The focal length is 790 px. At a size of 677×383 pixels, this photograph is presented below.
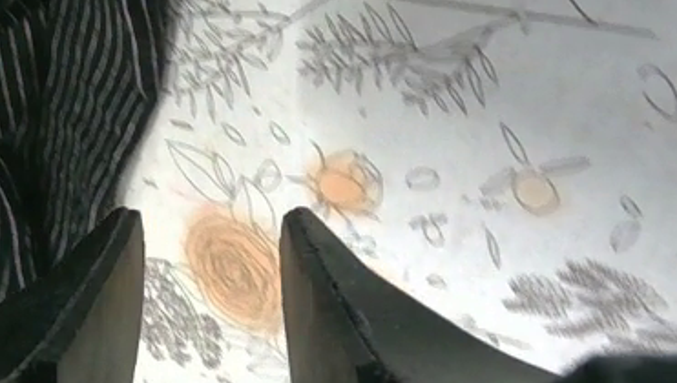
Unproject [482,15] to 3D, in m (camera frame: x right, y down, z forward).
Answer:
(0.028, -0.036, 0.163)

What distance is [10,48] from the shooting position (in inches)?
9.07

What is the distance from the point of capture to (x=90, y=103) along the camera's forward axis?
0.229m

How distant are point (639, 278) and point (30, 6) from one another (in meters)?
0.174

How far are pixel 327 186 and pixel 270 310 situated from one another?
0.173ft

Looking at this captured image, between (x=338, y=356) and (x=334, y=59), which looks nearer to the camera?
(x=338, y=356)

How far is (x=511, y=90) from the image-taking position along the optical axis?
0.549 feet

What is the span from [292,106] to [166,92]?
44 millimetres

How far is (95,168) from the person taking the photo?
24.0cm

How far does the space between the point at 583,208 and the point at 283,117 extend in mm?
74

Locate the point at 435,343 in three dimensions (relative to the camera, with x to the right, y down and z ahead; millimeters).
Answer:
(10, 16, 86)

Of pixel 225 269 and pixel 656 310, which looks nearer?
pixel 656 310

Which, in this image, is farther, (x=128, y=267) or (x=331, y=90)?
(x=331, y=90)

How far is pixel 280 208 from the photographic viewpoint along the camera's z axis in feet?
0.714

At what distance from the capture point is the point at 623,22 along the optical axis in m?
0.151

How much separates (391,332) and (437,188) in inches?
4.02

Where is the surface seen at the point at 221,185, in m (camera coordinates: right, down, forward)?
(-0.034, -0.002, 0.225)

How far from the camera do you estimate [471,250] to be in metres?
0.191

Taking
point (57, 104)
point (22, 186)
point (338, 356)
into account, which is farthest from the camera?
point (22, 186)

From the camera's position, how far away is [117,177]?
0.792ft

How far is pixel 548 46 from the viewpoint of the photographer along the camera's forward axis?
159 mm

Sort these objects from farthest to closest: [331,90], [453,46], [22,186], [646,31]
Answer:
[22,186] → [331,90] → [453,46] → [646,31]

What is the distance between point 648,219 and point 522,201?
0.081 ft
